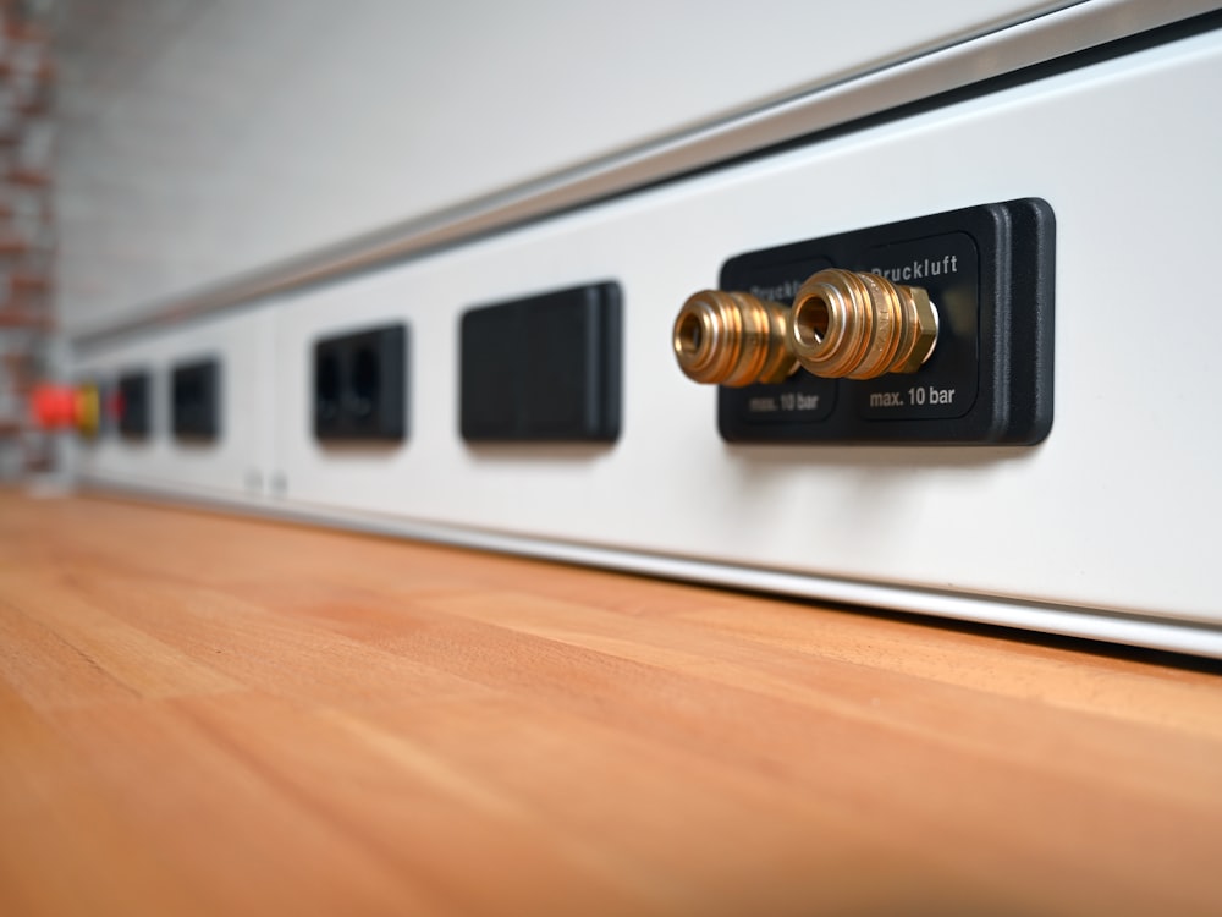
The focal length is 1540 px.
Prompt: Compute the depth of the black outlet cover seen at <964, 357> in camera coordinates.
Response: Around 47.0 cm.

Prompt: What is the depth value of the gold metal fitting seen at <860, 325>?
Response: The camera is 45.7 cm from the gold metal fitting seen at <860, 325>.

